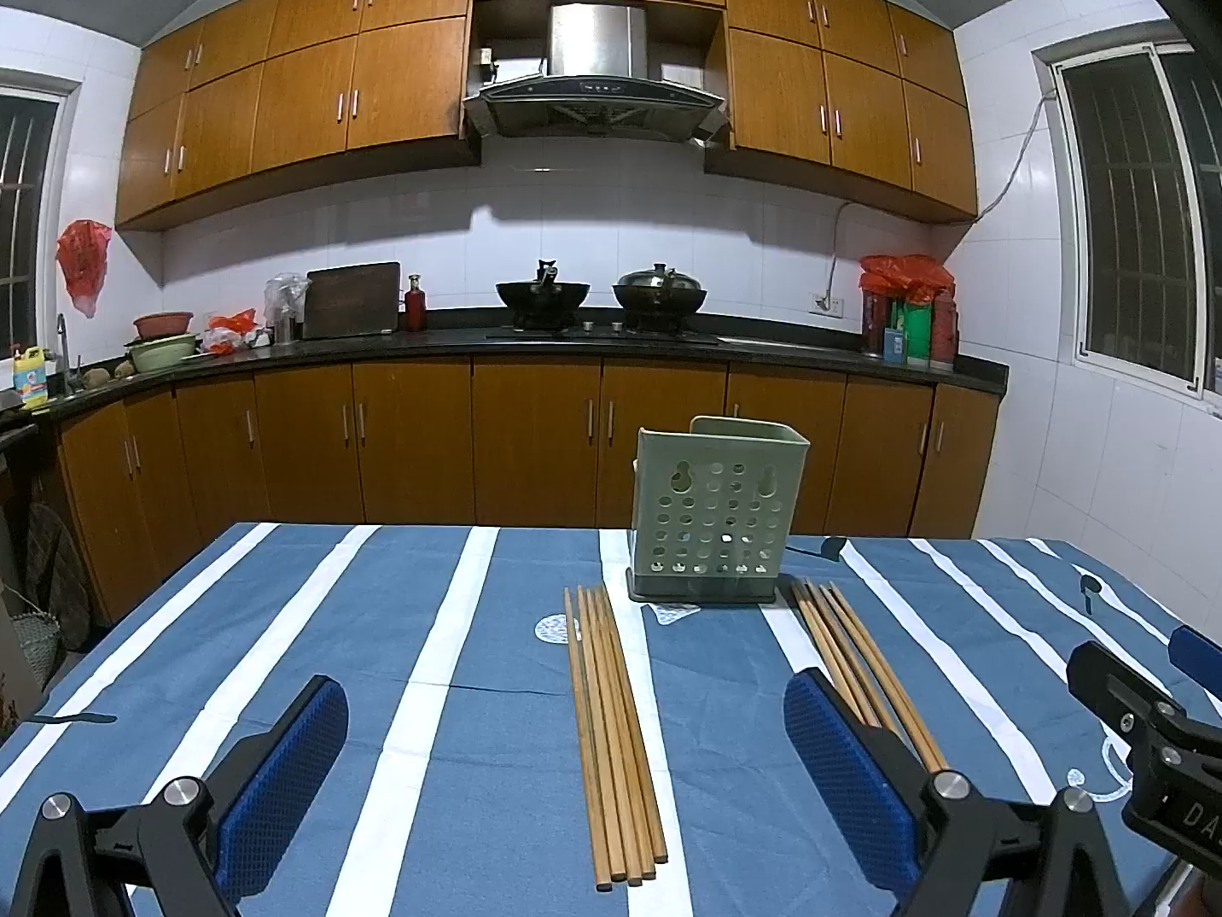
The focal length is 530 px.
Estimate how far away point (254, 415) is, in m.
1.510
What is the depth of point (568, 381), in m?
1.488
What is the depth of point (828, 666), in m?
0.338
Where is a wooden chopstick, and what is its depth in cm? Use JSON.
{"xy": [575, 655], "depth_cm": 35.7}
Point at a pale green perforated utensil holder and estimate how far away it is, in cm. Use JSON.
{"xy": [718, 489], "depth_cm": 38.7}
